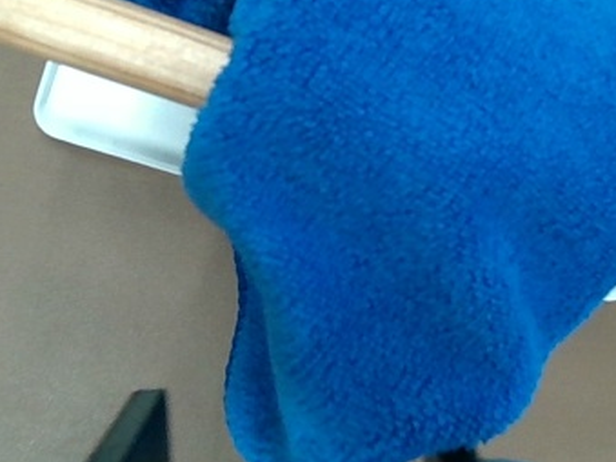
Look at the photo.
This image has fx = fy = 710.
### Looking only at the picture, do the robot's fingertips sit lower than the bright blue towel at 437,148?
yes

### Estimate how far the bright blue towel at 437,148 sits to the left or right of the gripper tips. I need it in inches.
1.1 to the right

